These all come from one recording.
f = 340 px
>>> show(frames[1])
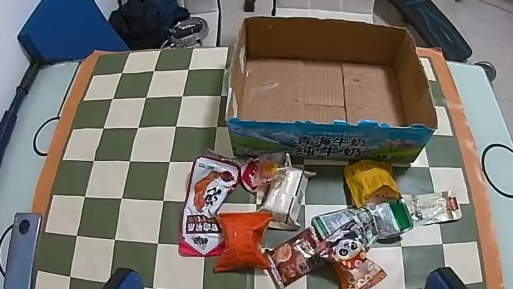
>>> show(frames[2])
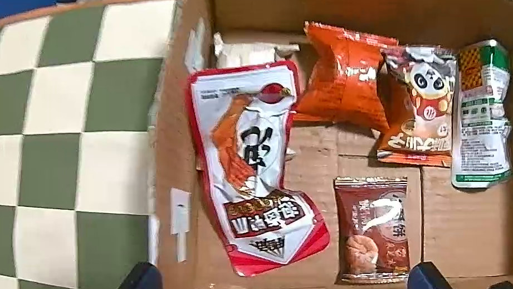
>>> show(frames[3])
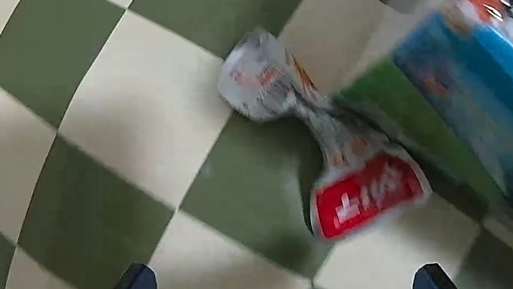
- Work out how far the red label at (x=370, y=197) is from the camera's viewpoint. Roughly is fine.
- 16 cm
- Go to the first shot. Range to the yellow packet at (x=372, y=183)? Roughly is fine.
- 55 cm
